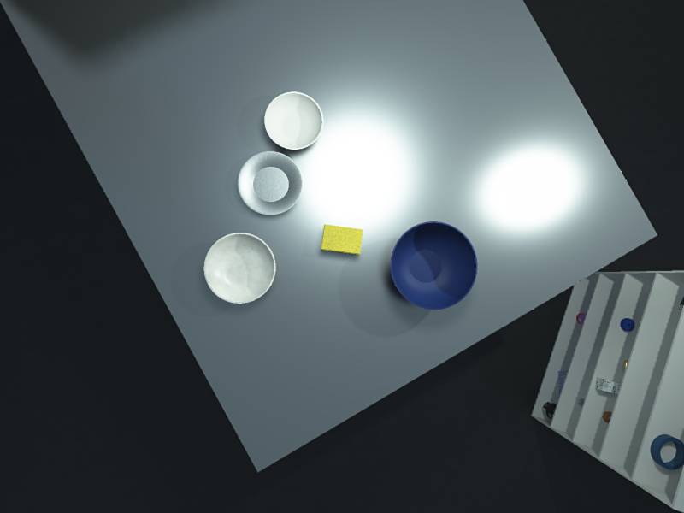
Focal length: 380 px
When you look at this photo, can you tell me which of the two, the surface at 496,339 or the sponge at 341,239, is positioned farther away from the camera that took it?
The surface at 496,339 is further away.
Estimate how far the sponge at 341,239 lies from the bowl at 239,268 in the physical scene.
About 9.0 inches.
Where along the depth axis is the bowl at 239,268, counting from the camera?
32.6 inches from the camera.
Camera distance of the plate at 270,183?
The camera is 33.1 inches from the plate at 270,183.
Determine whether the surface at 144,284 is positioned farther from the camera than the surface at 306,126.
yep
